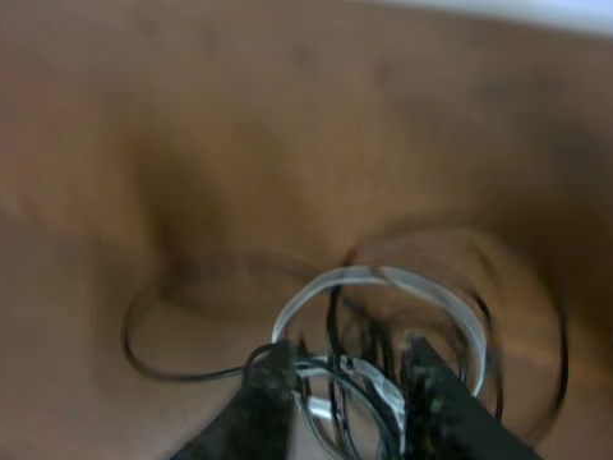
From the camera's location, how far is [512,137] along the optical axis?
373 mm

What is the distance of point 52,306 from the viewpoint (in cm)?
40.1

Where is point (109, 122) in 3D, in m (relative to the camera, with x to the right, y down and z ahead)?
(-0.207, -0.114, 0.453)

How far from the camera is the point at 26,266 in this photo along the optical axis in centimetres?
41.7

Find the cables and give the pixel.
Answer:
(374,271)

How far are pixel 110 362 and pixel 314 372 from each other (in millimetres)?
181

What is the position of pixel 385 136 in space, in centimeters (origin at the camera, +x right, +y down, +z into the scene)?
(7.6, -9.1, 39.5)

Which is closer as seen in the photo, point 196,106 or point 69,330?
point 69,330

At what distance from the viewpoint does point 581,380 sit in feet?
1.00

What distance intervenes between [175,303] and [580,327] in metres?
0.34

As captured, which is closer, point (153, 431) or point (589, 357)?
point (589, 357)

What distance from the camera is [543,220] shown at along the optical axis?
34.6 cm

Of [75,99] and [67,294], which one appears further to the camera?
[75,99]

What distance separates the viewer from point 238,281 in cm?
37.7

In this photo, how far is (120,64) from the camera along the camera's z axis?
1.556ft

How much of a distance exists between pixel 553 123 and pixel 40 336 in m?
0.51

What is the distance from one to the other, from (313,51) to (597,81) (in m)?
0.28

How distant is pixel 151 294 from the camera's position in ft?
1.27
